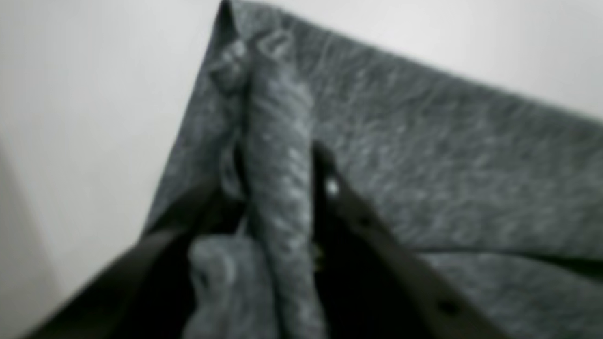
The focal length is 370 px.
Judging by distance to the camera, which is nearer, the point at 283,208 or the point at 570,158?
the point at 283,208

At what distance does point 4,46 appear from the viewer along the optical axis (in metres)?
0.135

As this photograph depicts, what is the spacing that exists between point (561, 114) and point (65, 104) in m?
0.176

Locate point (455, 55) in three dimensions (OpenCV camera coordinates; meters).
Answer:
(0.053, -0.039, 0.136)

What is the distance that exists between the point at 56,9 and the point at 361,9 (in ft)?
0.376

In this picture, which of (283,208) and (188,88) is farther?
(188,88)

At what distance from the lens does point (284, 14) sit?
13.6 cm

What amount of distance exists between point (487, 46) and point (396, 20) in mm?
33

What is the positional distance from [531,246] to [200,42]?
13.4 centimetres

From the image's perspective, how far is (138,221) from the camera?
12.9 centimetres

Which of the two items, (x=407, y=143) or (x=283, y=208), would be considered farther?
(x=407, y=143)

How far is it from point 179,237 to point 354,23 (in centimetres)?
9.9

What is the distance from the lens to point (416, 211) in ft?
0.416

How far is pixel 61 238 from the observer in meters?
0.129

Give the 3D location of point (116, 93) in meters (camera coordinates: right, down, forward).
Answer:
(-0.069, -0.028, 0.134)

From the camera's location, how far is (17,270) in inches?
5.04

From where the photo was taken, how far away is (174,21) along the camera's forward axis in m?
0.136

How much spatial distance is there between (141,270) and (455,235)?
0.102 m

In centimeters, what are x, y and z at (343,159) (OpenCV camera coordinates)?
(1.4, -0.3, 12.7)

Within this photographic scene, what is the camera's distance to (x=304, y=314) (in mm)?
83

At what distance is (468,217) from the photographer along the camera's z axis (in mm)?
128
